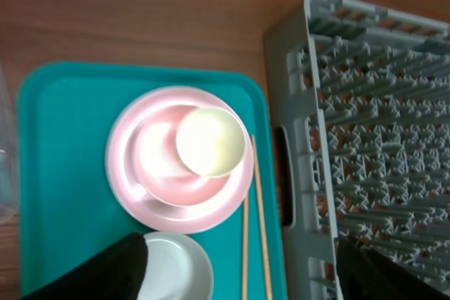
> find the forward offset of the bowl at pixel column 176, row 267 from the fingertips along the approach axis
167 millimetres forward.
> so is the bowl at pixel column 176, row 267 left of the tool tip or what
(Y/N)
Y
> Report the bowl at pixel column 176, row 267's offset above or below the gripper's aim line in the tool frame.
206 millimetres down.
